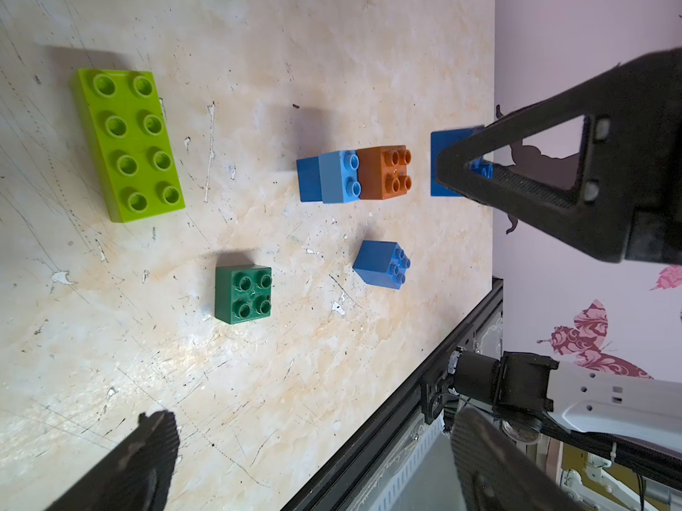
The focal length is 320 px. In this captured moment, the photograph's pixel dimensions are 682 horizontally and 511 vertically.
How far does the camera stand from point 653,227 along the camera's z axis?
0.409ft

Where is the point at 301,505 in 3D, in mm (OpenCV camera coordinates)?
(-36, 205, 279)

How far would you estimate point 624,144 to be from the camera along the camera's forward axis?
0.396 feet

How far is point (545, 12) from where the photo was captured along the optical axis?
60.6cm

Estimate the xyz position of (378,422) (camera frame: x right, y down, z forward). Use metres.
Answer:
(0.042, 0.181, 0.376)

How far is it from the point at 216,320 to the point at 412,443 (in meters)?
0.349

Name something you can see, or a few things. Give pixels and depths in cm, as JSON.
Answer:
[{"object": "lime oblong brick", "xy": [128, 144], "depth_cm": 13.8}, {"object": "dark green square brick", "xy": [243, 295], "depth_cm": 19.5}]

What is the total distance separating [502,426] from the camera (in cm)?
46.8

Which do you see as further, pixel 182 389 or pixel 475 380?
pixel 475 380

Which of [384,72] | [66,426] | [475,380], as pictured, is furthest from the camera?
[475,380]

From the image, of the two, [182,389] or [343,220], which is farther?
[343,220]

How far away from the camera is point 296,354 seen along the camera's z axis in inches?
10.39

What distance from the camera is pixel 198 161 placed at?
185mm

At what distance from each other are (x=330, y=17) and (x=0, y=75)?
0.759ft

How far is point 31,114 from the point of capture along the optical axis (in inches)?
4.88

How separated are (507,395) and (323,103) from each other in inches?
15.99

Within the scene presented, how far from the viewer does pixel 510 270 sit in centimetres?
76.4

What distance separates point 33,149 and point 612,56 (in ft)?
2.595
